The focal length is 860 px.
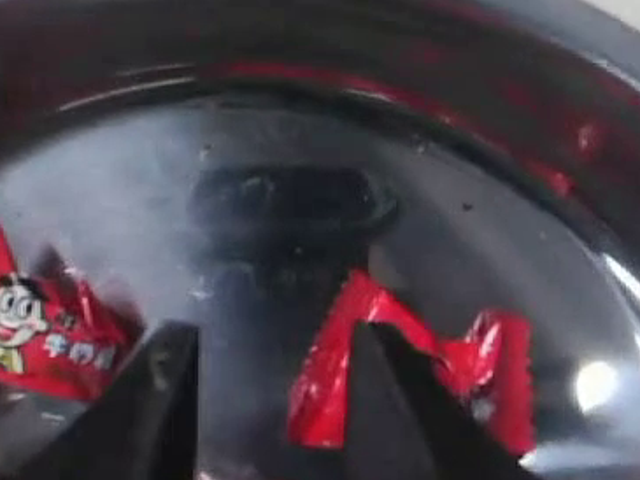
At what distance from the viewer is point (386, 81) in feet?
0.518

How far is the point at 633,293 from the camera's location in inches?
6.43

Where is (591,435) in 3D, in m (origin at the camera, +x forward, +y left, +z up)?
(0.165, -0.049, -0.035)

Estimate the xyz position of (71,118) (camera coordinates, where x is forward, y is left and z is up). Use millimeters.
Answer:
(163, 48, 23)

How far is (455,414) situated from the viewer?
9.4 cm

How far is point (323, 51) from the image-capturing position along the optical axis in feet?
0.504

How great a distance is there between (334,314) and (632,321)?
0.178 ft

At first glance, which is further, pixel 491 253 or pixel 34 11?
pixel 491 253

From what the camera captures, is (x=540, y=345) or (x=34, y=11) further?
(x=540, y=345)

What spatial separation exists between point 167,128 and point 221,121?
0.011 meters

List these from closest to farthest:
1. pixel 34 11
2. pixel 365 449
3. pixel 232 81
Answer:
1. pixel 365 449
2. pixel 34 11
3. pixel 232 81

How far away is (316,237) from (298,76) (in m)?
0.031

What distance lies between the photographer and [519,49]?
135 millimetres

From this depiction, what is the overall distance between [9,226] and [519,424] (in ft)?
0.335

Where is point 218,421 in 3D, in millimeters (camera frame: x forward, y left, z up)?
(165, 19, -34)

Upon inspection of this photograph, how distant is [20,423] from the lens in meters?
0.165

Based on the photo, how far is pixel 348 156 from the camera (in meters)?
0.164

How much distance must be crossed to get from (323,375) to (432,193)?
0.039 metres

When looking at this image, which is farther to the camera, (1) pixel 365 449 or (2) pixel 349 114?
(2) pixel 349 114

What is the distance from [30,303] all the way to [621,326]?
0.106 m

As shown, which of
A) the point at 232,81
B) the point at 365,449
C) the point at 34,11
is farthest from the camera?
the point at 232,81

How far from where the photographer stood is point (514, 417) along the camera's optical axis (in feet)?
0.535

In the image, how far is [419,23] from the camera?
13.9 centimetres
